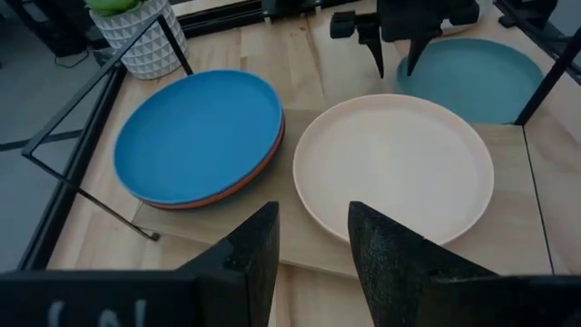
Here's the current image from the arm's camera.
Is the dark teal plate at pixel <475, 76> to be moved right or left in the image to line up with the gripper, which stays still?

left

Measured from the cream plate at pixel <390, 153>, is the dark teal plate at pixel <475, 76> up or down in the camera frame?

up

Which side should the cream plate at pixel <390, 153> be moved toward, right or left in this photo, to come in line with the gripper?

left

